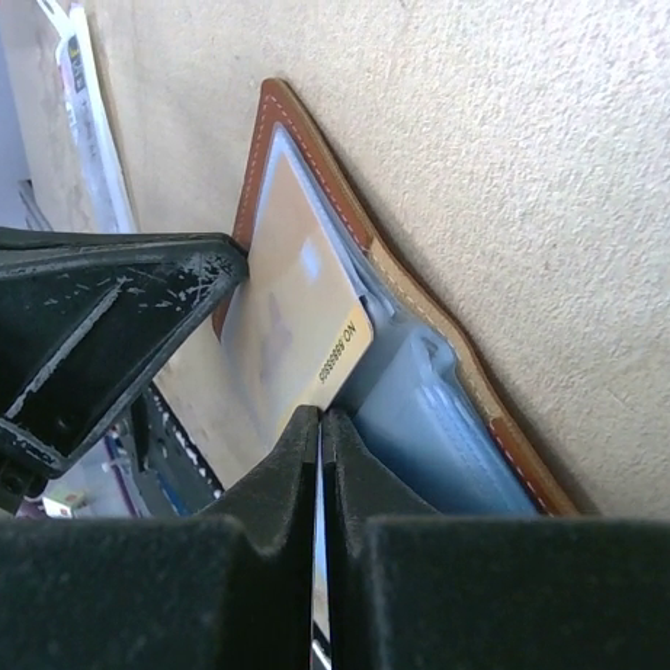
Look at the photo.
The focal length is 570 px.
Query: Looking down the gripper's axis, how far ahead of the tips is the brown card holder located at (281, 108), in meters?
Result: 0.050 m more.
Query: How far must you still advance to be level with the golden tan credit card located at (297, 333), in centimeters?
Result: Close to 1.8 cm.
